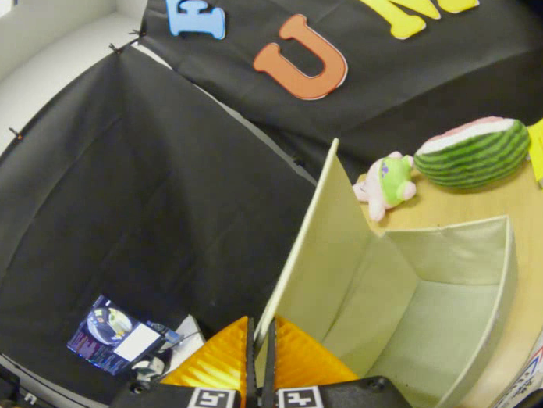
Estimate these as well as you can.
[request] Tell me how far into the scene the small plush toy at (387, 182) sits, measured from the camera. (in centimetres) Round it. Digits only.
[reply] 62
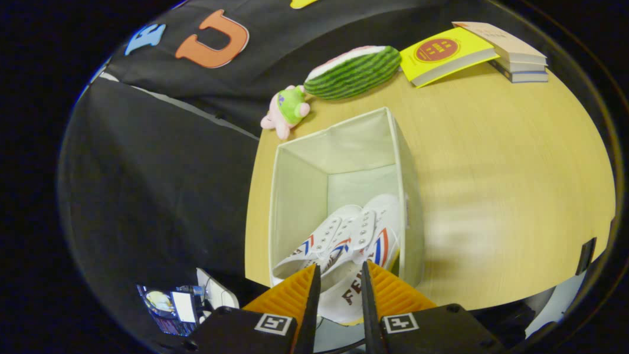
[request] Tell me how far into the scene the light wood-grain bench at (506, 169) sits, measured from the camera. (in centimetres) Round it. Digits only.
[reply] 15
